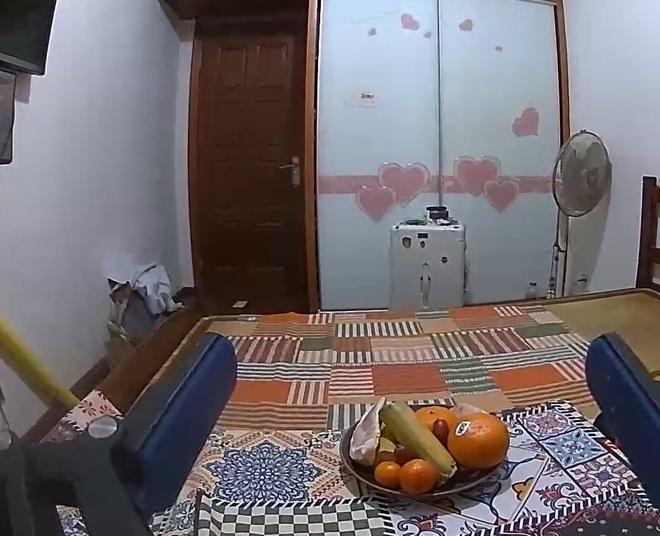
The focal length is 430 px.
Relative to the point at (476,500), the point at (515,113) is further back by 1823 millimeters.
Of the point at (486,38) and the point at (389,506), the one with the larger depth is the point at (486,38).
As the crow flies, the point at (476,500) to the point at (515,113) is 2343 millimeters.
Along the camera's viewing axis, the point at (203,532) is 344 millimeters out.
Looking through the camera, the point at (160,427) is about 89 millimeters away.
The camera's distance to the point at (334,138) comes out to 2300 millimeters.
